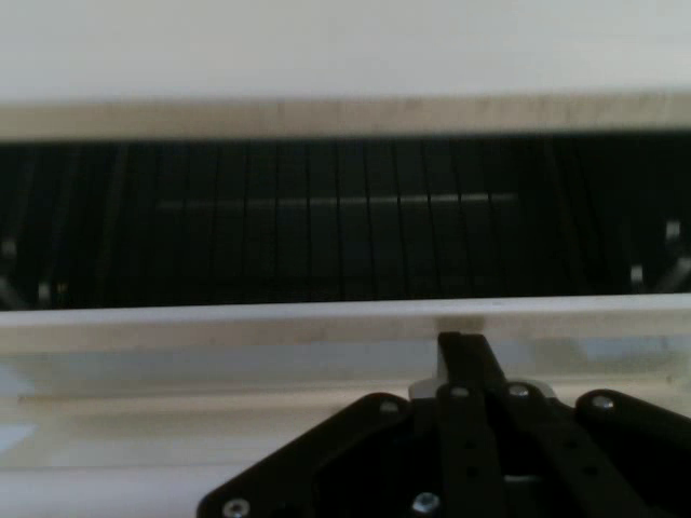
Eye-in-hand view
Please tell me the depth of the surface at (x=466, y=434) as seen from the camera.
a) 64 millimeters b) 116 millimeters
b
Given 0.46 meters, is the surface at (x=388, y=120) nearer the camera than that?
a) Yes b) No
a
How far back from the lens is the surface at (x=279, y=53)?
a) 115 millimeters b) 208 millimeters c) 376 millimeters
b
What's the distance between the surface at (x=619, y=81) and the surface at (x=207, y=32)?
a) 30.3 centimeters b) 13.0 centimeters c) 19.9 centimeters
b
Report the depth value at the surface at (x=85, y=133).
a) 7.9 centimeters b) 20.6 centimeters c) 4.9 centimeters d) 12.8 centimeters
b
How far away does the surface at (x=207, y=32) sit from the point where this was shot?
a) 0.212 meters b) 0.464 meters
a
